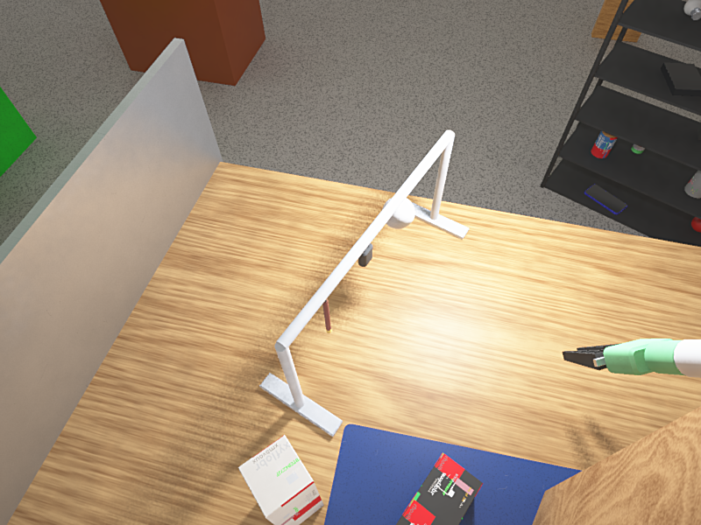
[request] From this vantage point, how far off is the box at (281, 484) in mm? Just the number.
[reply] 590
[request] How far away does the ball at (401, 215) sit from the point where this was shot in mm? Just the number.
[reply] 801
[request] pixel (557, 237) or pixel (310, 510) nearer to camera
[reply] pixel (310, 510)
[request] depth of pixel (686, 166)
Give it in mm. Just the number.
[reply] 1831
[request] Distance from camera to pixel (191, 429): does it exceed 500 millimetres? Answer yes or no.
[reply] yes
[request] For my depth test, please say which of pixel (680, 236) and pixel (532, 469) is the farther object.
[reply] pixel (680, 236)
[request] Please determine how far apart the ball at (401, 215) and the box at (281, 484) are. Give it in mm. Just the number.
[reply] 445
